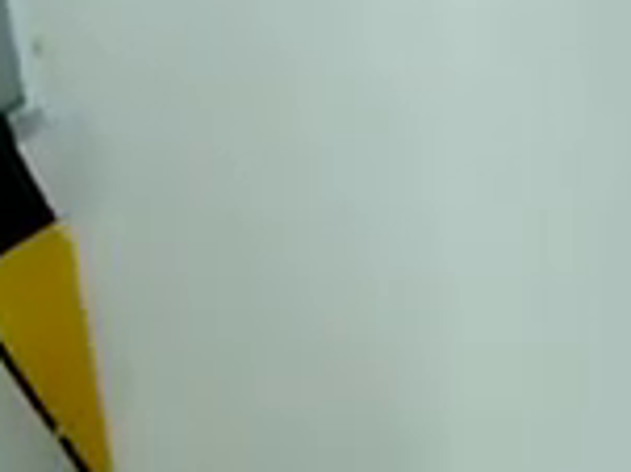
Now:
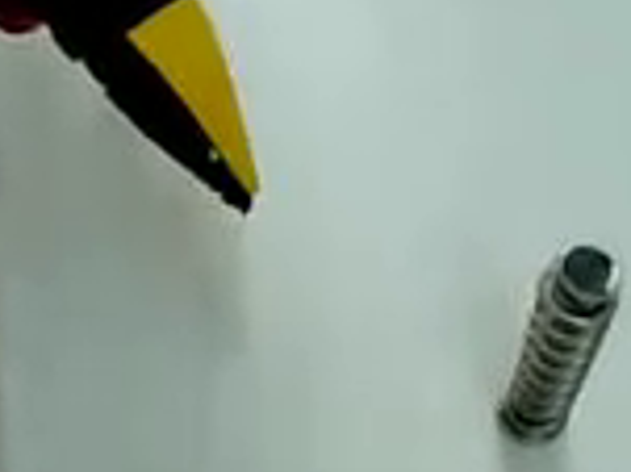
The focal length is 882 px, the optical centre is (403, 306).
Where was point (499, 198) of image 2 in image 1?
[434, 440]
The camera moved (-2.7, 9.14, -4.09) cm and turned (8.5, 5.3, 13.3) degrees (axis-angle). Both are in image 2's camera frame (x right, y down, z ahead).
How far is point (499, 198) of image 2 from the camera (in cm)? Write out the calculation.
Same point in image 1: (434, 440)
Lens distortion: small
Without the rotation = (434, 440) rotated by (-8.5, -5.3, -13.3) degrees = (399, 575)
Shift in y = 575 - 198 = 377 px
Pixels from centre = 575 - 306 = 269 px
Depth = (focal length · move down - pixels from centre · move ahead) / shift = (882 · 9.14 - 269 · (-4.09)) / 377 = (8061.48 - (-1100.21)) / 377 = 9161.69 / 377 = 24.3 cm
